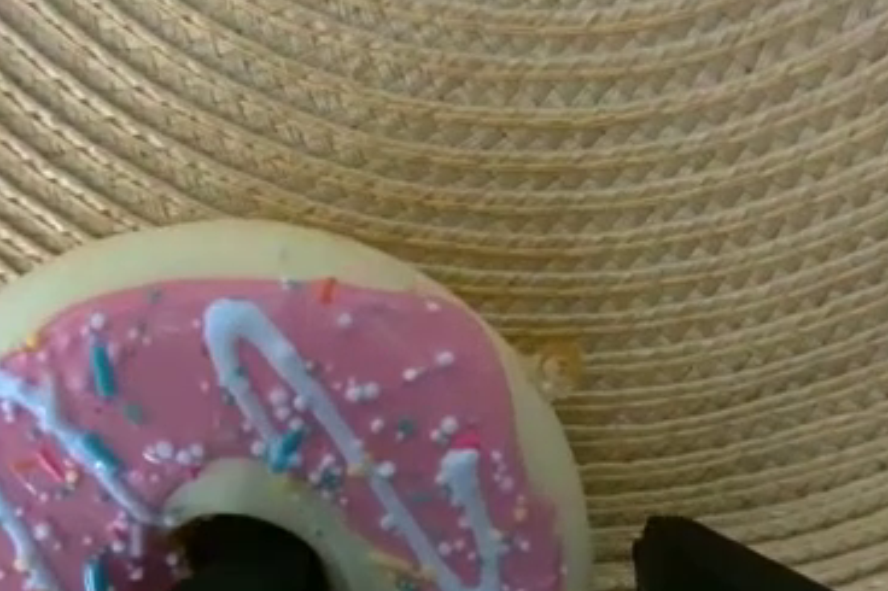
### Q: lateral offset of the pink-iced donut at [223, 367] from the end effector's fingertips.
2.8 cm to the left

